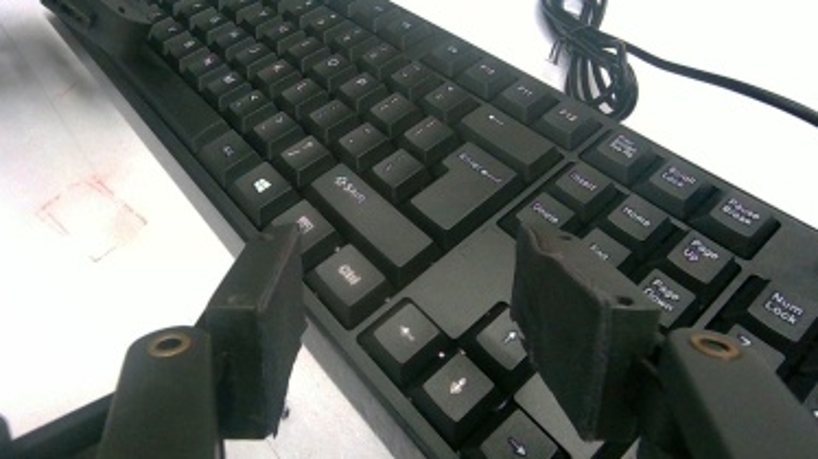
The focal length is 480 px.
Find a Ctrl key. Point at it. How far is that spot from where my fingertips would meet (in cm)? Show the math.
Where the fingertips would meet: at (404, 260), depth ~ 11.2 cm
Ctrl key: at (346, 280), depth ~ 13.8 cm
Forward = object depth - fingertip depth = 13.8 - 11.2 = 2.6 cm
Right of the fingertips ~ -1.5 cm
Down from the fingertips ~ 0.7 cm
Distance = sqrt(forward**2 + right**2 + down**2) = sqrt(2.6**2 + (-1.5)**2 + 0.7**2) = 3.1 cm
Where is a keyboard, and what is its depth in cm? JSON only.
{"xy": [348, 127], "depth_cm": 17.7}
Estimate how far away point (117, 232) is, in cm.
18.0
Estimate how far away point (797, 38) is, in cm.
22.9
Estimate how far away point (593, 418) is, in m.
0.072
